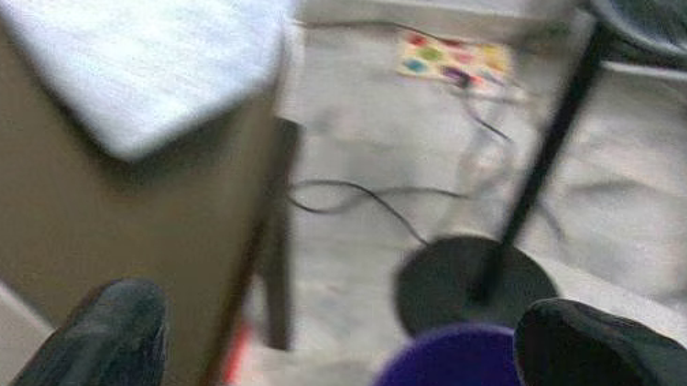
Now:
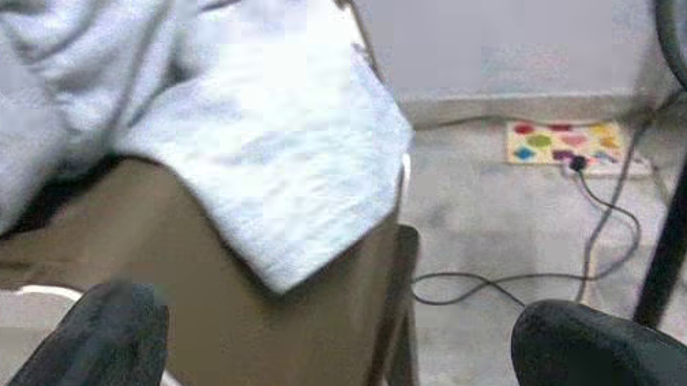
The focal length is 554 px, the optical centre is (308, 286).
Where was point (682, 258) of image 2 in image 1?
[544, 181]
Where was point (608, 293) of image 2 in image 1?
[478, 213]
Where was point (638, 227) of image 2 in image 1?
[511, 150]
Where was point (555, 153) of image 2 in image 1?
[444, 69]
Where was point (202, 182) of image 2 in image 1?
out of view
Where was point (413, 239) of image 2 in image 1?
[296, 135]
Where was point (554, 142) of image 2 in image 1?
[444, 58]
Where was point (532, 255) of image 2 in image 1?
[412, 169]
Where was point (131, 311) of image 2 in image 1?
on the gripper
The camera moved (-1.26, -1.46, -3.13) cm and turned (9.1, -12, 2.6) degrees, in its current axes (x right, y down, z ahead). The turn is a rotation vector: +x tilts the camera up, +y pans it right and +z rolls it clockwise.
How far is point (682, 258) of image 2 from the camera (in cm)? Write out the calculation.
Same point in image 1: (544, 181)
Lens distortion: small
Without the rotation = (544, 181) rotated by (-9.1, 12, -2.6) degrees = (686, 249)
Parallax in y = 249 − 258 = -9 px, too small to triangulate
Depth by eye ≈ 68.3 cm
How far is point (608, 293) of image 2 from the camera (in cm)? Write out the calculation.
Same point in image 1: (478, 213)
Lens distortion: small
Without the rotation = (478, 213) rotated by (-9.1, 12, -2.6) degrees = (612, 288)
Parallax in y = 288 − 293 = -5 px, too small to triangulate
Depth by eye ≈ 104.0 cm
